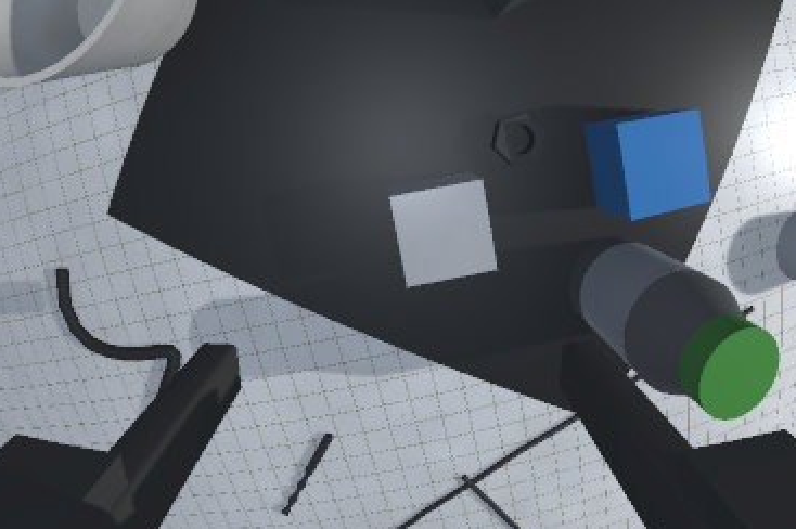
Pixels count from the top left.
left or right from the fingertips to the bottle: Right
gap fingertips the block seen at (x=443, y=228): 8.6 centimetres
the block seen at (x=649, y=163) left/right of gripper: Right
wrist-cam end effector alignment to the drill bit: Left 4.5 centimetres and down 10.8 centimetres
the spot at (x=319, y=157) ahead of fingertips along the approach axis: 11.6 centimetres
